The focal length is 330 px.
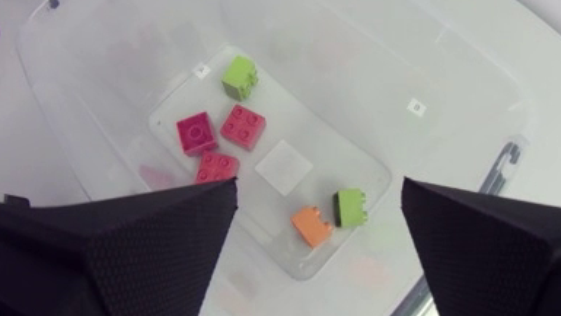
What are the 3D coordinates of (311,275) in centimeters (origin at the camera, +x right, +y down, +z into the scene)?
(2.5, 10.7, 28.6)

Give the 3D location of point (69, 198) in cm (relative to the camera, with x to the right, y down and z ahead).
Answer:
(-23.5, 5.5, 31.4)

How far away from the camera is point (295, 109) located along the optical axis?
1.073 ft

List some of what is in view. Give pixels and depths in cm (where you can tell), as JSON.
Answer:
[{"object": "clear container", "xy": [453, 45]}, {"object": "lime cube", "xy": [241, 76], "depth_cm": 30.4}]

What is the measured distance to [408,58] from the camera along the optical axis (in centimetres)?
17.9

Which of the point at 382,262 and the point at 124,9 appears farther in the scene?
the point at 382,262

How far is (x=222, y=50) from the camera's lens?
1.145ft

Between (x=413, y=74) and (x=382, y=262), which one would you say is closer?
(x=413, y=74)

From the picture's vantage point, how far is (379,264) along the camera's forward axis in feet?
0.937

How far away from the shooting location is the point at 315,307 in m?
0.279

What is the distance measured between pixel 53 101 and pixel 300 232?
201 millimetres

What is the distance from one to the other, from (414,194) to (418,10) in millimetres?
108

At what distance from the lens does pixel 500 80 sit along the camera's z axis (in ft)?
0.460

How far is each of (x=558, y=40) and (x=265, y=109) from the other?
0.435 meters

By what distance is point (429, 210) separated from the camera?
89mm

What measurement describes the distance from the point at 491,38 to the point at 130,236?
44.0 cm

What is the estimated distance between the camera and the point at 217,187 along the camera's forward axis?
9.9 cm

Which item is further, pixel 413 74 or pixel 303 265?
pixel 303 265
